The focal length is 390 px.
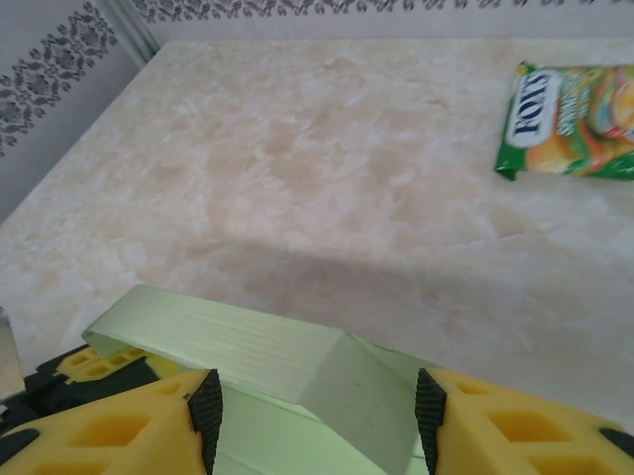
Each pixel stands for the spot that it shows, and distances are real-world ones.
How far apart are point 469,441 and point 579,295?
0.26 metres

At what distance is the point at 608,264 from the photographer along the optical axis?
276 mm

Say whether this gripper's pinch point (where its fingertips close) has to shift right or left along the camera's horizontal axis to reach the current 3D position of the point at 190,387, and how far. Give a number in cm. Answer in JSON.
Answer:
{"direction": "left", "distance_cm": 2.6}

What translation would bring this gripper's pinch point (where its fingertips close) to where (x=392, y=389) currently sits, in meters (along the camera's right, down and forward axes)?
(0.031, 0.026, 0.068)

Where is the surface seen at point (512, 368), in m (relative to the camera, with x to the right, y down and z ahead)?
(0.131, 0.085, 0.259)

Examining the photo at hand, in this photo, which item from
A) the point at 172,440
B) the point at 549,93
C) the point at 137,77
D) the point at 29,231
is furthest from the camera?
the point at 137,77

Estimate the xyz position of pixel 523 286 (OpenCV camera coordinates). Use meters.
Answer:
(0.152, 0.033, 0.285)

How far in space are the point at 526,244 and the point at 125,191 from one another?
0.45 metres

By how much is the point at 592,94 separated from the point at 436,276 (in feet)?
0.66

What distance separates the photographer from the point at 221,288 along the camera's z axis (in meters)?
0.36

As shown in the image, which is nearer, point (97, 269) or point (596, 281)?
point (596, 281)

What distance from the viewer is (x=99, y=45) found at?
63.7cm

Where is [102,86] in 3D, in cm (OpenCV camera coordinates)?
(-36.4, -26.3, 65.5)

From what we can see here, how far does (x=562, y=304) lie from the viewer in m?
0.27

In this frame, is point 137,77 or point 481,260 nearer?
point 481,260

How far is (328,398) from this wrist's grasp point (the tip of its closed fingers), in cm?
5.2

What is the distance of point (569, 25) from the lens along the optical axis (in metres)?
0.40

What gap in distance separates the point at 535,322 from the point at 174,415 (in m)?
0.27

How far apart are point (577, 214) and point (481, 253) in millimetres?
80

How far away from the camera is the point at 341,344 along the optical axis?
0.15m

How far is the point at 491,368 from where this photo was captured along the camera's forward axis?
263 millimetres

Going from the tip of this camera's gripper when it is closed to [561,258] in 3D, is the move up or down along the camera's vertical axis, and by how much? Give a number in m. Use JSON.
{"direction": "up", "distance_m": 0.023}

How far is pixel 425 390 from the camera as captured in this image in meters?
0.09

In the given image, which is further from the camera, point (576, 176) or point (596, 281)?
point (576, 176)

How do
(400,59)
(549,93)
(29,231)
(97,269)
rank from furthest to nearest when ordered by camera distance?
(29,231) → (400,59) → (97,269) → (549,93)

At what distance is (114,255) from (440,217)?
0.34m

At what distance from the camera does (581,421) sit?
0.07 meters
